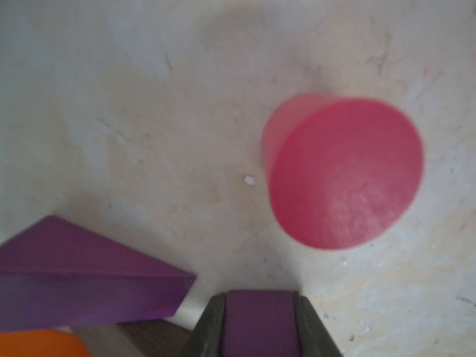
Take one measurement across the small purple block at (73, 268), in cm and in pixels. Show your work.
Physical size ≈ 3.5 cm
Opposite edges: (70, 223), (78, 326)
Size in the image = √((78 − 70)² + (326 − 223)²) = 103 px
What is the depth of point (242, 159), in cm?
6.6
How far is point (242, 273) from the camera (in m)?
0.09
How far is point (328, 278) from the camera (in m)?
0.09
